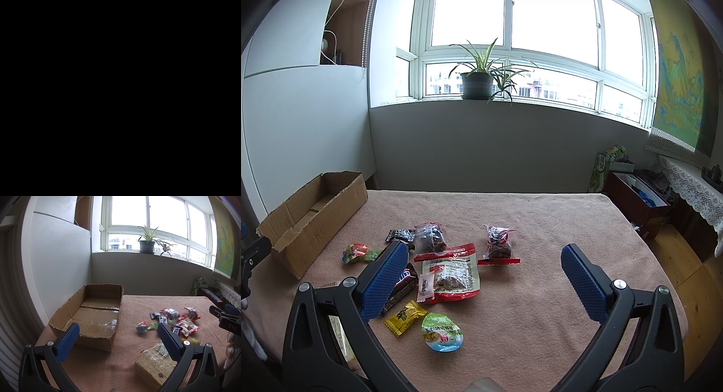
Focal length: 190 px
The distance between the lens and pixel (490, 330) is fifteen centimetres.
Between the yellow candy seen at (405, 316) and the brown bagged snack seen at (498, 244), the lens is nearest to the yellow candy.
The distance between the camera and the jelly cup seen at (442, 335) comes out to thirteen centimetres.
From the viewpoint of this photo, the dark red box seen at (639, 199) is fifty-one centimetres away.
